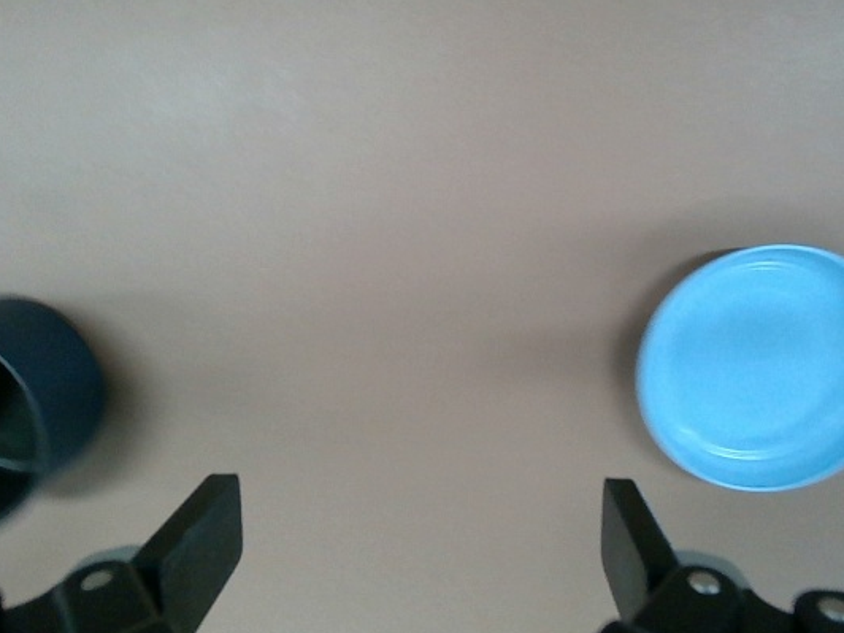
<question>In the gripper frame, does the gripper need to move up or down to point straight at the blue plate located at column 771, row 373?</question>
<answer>Shift down.</answer>
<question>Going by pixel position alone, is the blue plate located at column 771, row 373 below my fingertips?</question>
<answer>No.</answer>
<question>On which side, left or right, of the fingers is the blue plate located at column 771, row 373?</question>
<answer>Right, no doubt.</answer>
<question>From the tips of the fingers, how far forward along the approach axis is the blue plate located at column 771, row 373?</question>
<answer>Approximately 316 mm.</answer>
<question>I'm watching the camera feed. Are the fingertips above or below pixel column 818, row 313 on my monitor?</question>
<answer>The fingertips appear below pixel column 818, row 313 in the 2D image.</answer>
